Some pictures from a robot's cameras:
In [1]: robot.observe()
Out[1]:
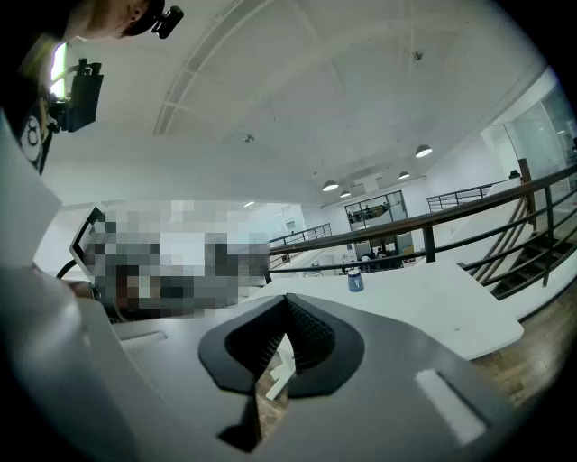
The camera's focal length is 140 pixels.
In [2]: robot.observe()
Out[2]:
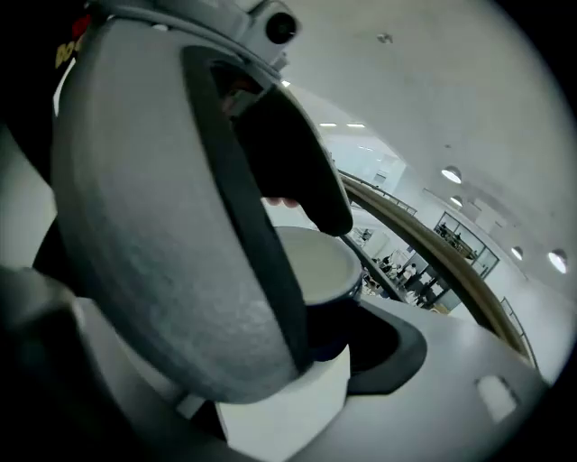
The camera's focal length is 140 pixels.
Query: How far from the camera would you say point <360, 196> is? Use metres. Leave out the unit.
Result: 0.50
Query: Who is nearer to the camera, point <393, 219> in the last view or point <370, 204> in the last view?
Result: point <393, 219> in the last view
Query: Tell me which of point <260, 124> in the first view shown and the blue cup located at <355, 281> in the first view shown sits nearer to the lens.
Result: blue cup located at <355, 281> in the first view shown
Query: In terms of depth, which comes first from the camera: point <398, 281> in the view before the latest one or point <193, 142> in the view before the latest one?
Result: point <398, 281> in the view before the latest one
